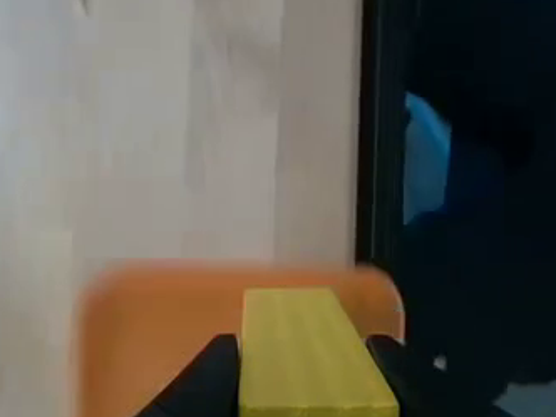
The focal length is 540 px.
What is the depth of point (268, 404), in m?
0.076
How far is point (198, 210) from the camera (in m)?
0.249
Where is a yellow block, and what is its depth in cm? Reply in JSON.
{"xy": [320, 416], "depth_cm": 7.5}
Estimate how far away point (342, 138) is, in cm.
27.9
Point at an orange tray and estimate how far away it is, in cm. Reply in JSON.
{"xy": [159, 307], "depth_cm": 24.2}
